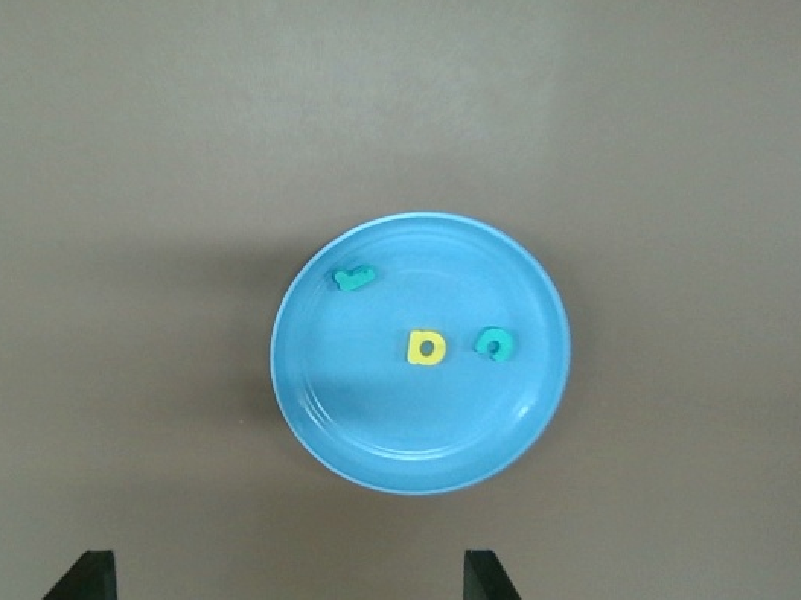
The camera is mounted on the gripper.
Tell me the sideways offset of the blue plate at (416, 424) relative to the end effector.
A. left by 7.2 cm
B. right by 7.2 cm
B

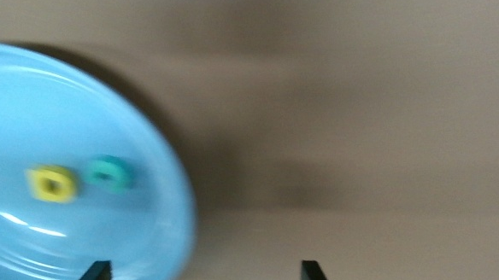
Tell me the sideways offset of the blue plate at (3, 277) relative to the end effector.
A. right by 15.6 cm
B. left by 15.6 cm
B

